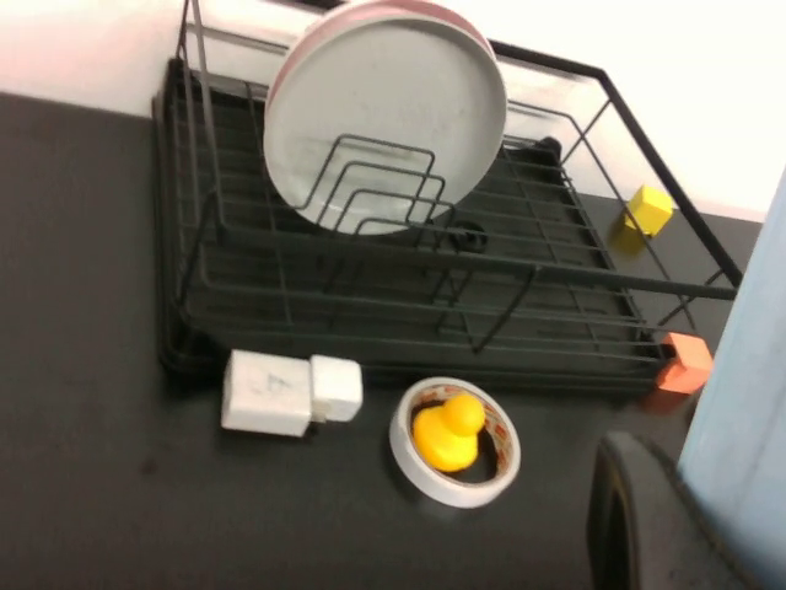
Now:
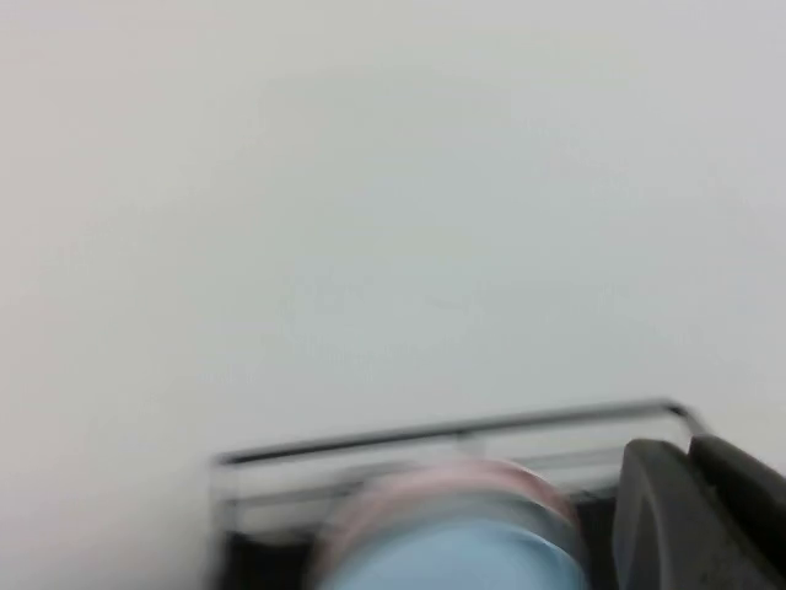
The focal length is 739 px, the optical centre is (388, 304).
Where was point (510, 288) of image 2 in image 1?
out of view
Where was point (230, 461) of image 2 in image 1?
out of view
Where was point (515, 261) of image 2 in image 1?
out of view
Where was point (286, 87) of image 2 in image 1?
out of view
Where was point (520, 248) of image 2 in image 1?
out of view
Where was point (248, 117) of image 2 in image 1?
out of view
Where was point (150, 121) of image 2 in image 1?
out of view
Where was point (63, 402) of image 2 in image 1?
out of view
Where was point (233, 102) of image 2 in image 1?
out of view
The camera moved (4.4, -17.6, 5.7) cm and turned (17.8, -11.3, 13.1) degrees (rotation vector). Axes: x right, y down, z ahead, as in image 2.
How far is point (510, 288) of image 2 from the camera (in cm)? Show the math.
In image 1: out of view, so can't triangulate
Depth ≈ 58.3 cm
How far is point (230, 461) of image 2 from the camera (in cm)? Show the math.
In image 1: out of view, so can't triangulate
Depth ≈ 61.5 cm
